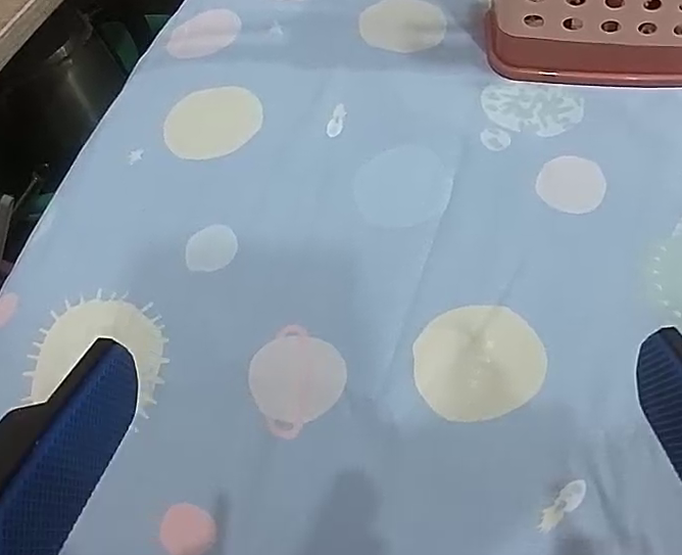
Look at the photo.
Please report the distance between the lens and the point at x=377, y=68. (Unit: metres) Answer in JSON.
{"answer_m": 0.307}
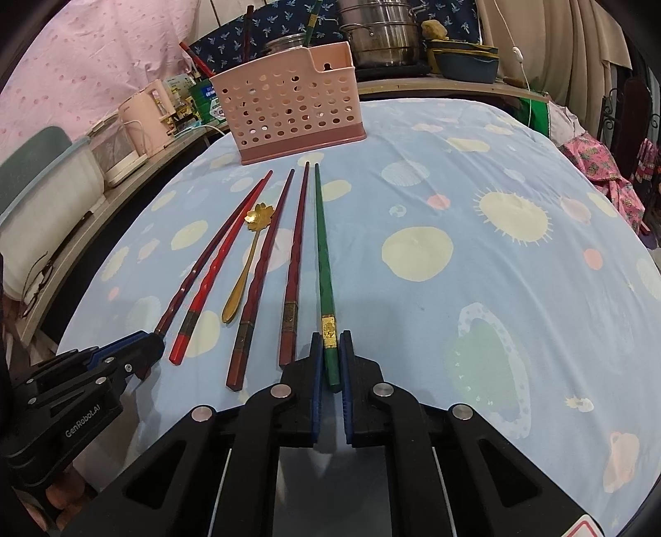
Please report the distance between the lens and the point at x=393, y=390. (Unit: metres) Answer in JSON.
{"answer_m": 0.076}
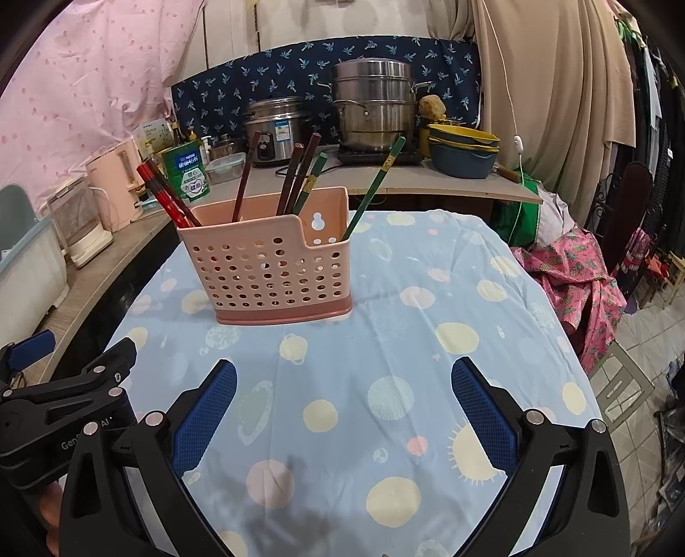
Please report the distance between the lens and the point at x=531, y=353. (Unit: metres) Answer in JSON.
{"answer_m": 0.261}
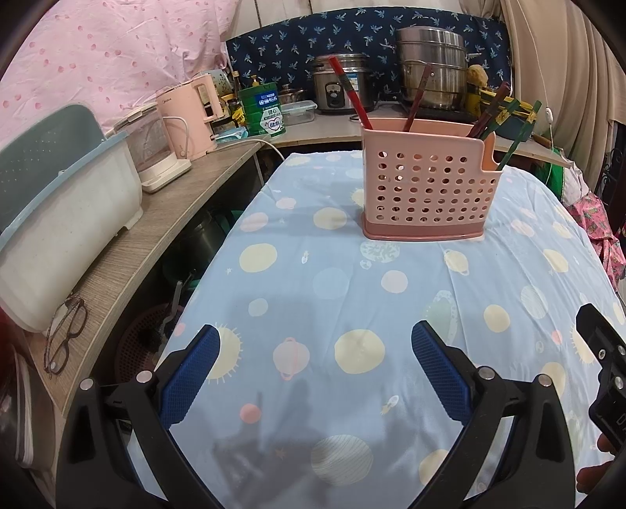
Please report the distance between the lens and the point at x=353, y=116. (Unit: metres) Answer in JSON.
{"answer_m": 0.773}
